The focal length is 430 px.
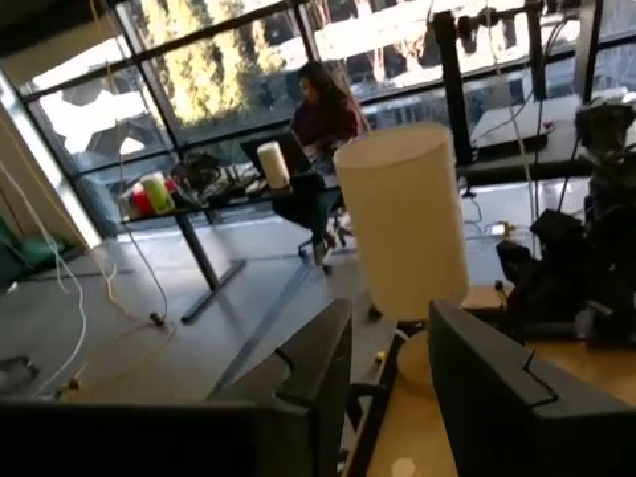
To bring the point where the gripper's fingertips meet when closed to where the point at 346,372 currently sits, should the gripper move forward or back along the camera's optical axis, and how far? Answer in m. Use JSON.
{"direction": "back", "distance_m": 0.018}

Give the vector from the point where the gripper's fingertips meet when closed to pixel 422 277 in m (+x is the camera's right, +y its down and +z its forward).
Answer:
(0.125, 0.033, 0.470)

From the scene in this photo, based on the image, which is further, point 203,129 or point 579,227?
point 203,129

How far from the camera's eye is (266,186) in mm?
2278

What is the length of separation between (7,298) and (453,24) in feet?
15.990

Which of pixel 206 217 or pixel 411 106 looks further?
pixel 206 217

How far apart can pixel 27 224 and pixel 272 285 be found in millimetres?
3289

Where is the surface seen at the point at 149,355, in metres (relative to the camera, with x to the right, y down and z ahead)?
(-1.033, 0.722, 2.699)

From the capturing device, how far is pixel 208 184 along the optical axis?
2.634 metres

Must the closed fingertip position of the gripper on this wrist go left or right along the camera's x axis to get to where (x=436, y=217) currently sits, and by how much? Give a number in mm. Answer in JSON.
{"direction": "right", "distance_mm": 135}

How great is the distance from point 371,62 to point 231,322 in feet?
7.129

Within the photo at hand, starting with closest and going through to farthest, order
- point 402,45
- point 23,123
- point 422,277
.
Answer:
point 422,277
point 402,45
point 23,123

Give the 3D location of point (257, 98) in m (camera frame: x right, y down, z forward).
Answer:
(-0.502, -1.180, 3.674)

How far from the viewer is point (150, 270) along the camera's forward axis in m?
3.899

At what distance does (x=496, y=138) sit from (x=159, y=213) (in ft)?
6.333

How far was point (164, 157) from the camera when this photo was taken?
168.49 inches

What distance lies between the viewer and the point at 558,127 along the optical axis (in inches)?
46.54

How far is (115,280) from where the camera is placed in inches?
154.53

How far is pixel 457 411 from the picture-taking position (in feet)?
0.265

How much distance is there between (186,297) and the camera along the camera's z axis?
3250mm

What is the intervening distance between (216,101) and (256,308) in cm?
198.2

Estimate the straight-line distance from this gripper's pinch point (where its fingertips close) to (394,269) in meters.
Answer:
0.483

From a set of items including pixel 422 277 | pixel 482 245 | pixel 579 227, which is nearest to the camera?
pixel 579 227

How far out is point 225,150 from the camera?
400.9 centimetres

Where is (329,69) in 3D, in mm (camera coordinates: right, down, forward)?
(76, -1081, 2751)

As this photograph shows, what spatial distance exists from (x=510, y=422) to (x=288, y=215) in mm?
2544
